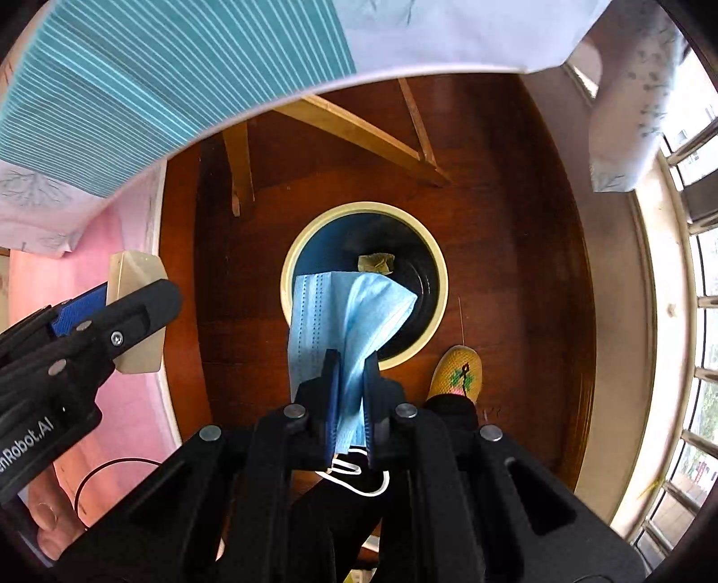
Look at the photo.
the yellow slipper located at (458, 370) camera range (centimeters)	52.5
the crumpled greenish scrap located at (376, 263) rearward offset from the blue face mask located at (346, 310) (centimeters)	46.0
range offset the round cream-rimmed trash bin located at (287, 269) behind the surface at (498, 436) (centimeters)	34.8
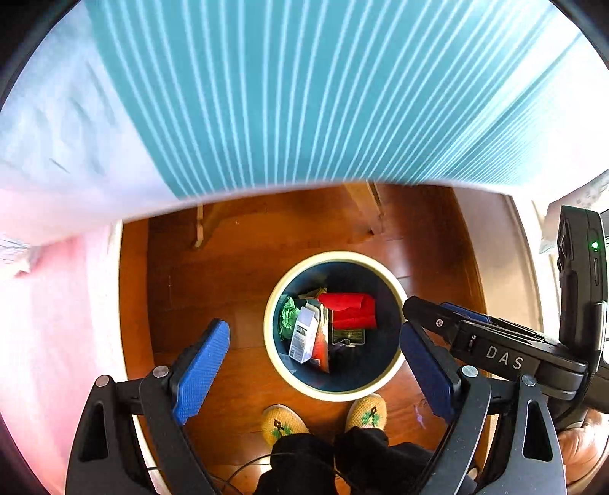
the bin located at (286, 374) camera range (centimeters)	33.6
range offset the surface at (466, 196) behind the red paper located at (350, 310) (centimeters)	15.2
